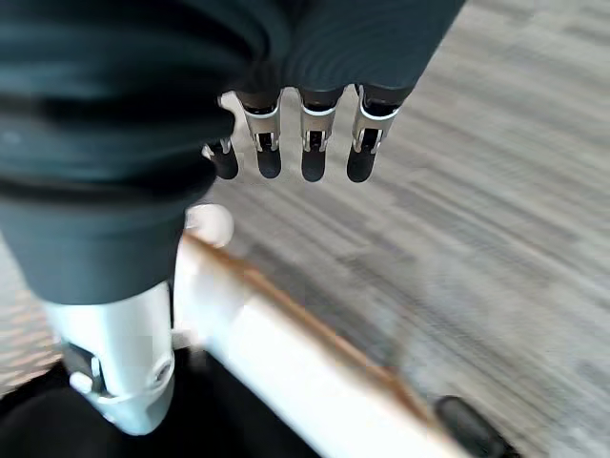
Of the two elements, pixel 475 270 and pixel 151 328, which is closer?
pixel 151 328

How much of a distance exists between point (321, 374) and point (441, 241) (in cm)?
57.6

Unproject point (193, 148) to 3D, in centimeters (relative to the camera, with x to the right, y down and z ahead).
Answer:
(-2.1, -2.0, 6.5)

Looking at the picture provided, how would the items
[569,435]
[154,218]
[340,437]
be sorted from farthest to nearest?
[569,435] > [340,437] > [154,218]

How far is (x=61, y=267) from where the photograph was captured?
0.061m

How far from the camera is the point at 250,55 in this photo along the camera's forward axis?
0.202 feet

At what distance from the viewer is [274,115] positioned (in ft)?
0.500

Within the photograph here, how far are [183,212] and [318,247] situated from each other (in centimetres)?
63.8

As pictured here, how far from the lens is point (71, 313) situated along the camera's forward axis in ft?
0.220

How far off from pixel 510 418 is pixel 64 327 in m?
0.705

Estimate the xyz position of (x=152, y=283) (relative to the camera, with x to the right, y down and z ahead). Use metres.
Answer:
(-0.035, 0.010, 0.075)

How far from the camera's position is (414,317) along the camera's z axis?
2.004 feet

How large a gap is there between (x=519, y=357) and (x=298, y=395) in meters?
0.592

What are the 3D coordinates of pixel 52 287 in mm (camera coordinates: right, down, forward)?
(-50, 10, 63)

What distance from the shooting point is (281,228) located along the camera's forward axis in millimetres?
743

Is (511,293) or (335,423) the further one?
(511,293)

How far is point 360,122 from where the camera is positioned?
0.138 meters

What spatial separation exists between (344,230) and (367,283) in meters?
0.133

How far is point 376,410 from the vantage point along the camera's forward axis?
0.142 m

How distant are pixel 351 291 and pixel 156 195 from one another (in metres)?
0.630

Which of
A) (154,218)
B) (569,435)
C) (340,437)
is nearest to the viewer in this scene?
(154,218)

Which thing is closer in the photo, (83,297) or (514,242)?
(83,297)

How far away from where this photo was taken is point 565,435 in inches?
19.95
